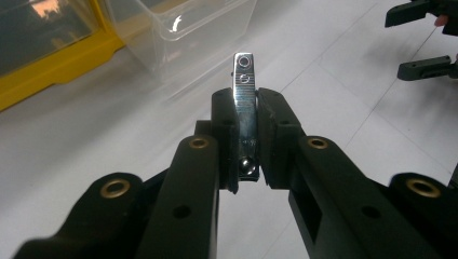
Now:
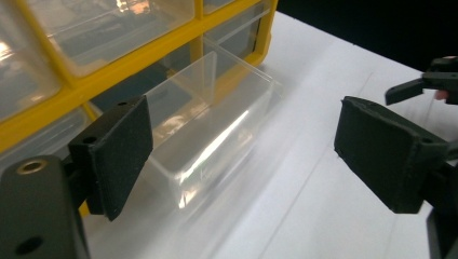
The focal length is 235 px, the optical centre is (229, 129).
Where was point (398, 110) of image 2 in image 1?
[391, 41]
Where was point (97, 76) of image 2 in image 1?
out of view
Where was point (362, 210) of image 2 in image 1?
[332, 118]
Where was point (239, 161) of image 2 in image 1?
[225, 58]
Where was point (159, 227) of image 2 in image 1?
[141, 100]
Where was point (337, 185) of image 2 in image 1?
[314, 94]
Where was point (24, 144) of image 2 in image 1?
out of view
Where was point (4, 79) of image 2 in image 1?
out of view
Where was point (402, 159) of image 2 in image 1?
on the gripper
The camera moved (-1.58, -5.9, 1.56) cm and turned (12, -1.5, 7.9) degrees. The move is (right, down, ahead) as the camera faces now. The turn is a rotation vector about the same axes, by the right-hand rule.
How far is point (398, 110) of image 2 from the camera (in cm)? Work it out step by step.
Match in image 1: (391, 41)
Lens distortion: small
With the camera's turn undone = (391, 41) rotated by (-12, 1.5, -7.9) degrees = (380, 72)
Disparity in y = 72 - 110 = -38 px
Pixels from centre = 72 - 129 = -57 px
Depth = (focal length * move down - pixels from centre * move ahead) / disparity = (235 * (-5.9) - (-57) * 1.56) / (-38) = (-1386.5 - (-88.92)) / (-38) = -1297.58 / (-38) = 34.1 cm
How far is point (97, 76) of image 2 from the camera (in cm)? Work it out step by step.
Match in image 1: out of view, so can't triangulate
Estimated depth: about 16.1 cm
